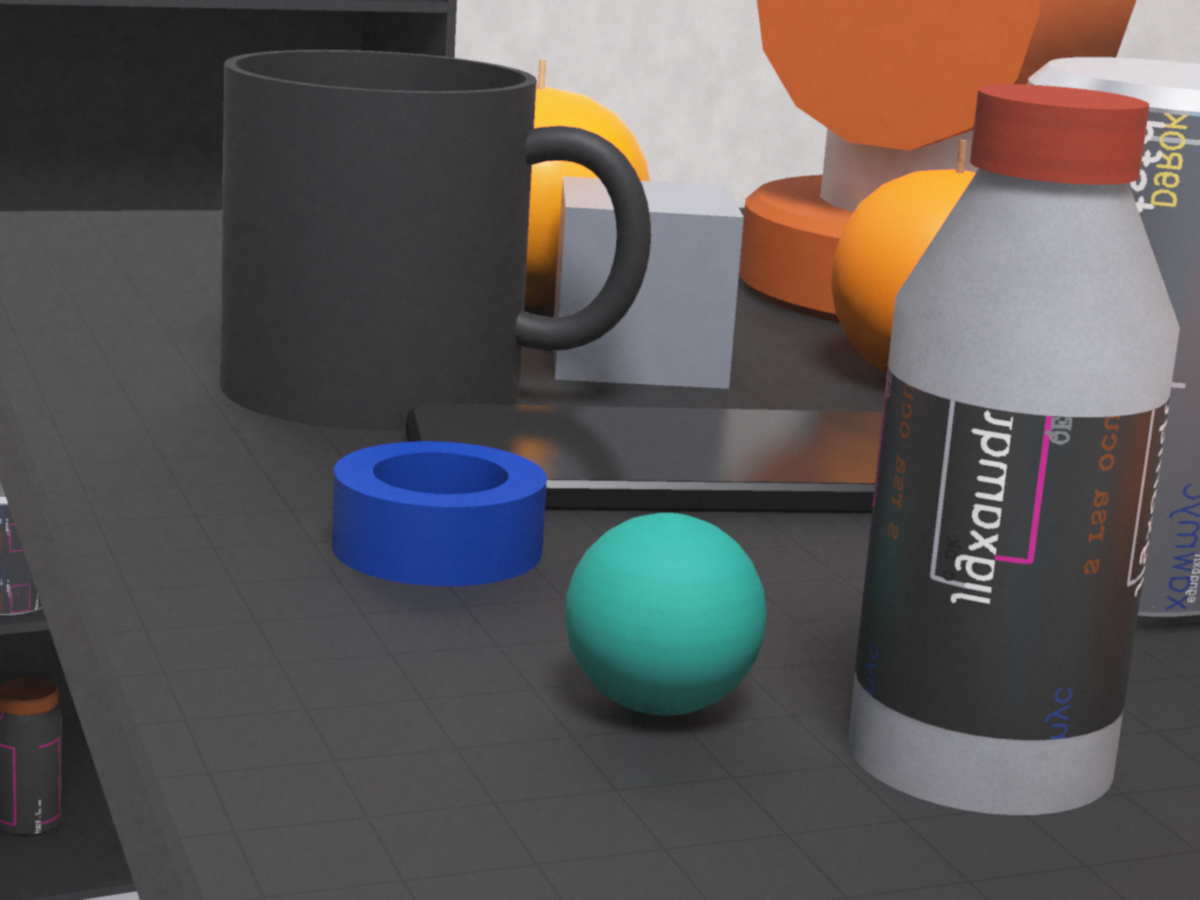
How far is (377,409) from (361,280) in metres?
0.037

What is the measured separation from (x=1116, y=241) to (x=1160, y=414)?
33mm

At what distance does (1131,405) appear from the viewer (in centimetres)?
37.4

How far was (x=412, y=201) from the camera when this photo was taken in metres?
0.582

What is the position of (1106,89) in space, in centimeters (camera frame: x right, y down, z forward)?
(10.9, -7.8, 46.1)

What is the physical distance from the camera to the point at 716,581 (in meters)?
0.407

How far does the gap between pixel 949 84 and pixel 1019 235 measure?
37.3cm

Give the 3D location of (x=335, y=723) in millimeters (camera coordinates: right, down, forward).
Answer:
(-51, 53, 411)

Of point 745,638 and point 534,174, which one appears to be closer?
point 745,638

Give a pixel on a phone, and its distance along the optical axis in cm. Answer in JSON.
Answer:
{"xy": [676, 455], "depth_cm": 56.7}

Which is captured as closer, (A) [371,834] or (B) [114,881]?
(A) [371,834]

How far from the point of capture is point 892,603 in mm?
394

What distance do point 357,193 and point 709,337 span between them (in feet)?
0.439

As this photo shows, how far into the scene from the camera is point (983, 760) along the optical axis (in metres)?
0.390

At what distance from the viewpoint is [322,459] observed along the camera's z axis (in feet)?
1.872

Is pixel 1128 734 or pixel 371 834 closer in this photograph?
pixel 371 834

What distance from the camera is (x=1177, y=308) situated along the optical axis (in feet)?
1.524

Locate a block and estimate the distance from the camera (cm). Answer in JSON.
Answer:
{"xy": [672, 294], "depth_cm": 65.7}

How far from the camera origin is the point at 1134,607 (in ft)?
1.293
